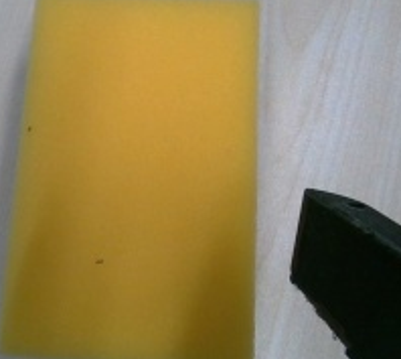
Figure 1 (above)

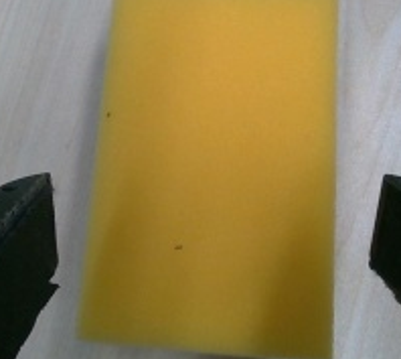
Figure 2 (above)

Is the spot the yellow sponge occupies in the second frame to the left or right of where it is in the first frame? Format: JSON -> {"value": "right"}
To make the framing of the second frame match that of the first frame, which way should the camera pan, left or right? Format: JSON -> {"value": "right"}
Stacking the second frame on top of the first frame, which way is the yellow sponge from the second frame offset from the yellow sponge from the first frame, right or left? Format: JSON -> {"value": "right"}
